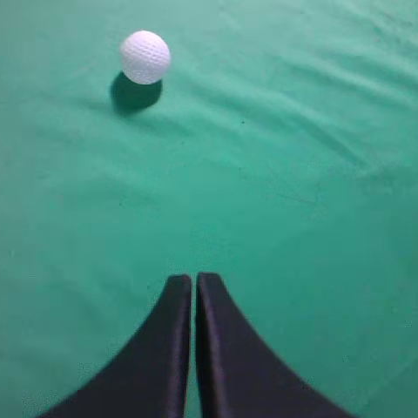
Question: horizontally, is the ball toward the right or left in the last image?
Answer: Left

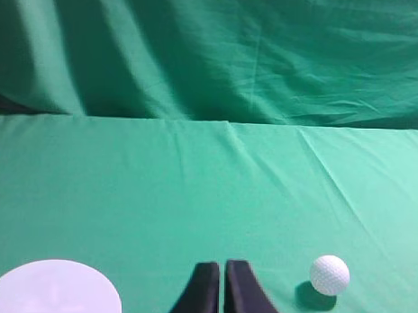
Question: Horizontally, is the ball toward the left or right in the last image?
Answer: Right

